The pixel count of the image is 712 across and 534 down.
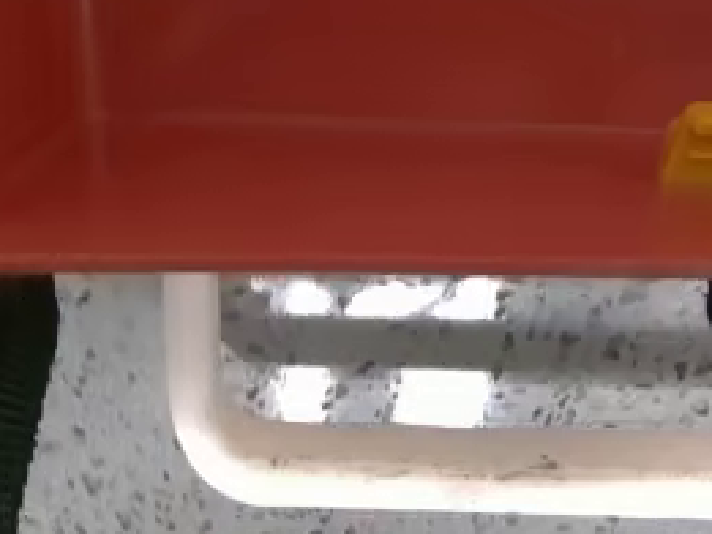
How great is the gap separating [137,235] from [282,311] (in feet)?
0.21

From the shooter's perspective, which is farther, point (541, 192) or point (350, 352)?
point (350, 352)

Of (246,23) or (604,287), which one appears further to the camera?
(604,287)

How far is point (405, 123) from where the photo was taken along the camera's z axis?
0.493ft

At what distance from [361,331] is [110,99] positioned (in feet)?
0.20

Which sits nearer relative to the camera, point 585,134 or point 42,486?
point 585,134

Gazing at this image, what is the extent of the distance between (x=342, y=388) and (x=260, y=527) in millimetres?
36

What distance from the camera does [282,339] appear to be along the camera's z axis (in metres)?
0.17

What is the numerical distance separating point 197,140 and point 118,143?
0.01 m

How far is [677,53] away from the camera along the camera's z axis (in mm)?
148

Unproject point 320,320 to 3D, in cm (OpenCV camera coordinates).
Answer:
(-0.7, 1.0, 16.4)

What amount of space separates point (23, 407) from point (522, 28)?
9.7 cm

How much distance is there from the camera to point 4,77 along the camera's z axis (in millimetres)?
116

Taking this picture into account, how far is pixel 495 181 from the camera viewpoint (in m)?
0.13

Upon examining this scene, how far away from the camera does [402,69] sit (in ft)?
0.49

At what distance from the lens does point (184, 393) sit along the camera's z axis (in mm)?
163

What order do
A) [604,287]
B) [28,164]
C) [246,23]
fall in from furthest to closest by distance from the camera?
1. [604,287]
2. [246,23]
3. [28,164]

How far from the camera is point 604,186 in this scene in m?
0.12

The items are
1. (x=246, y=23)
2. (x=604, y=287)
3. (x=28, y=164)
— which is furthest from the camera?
(x=604, y=287)

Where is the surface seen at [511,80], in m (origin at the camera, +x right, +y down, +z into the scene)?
(0.026, -0.031, 0.149)

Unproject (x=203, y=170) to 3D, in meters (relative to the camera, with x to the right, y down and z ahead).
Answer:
(-0.022, -0.014, 0.126)

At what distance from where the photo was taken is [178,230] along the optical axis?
0.10 meters

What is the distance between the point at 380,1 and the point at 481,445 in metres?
0.08
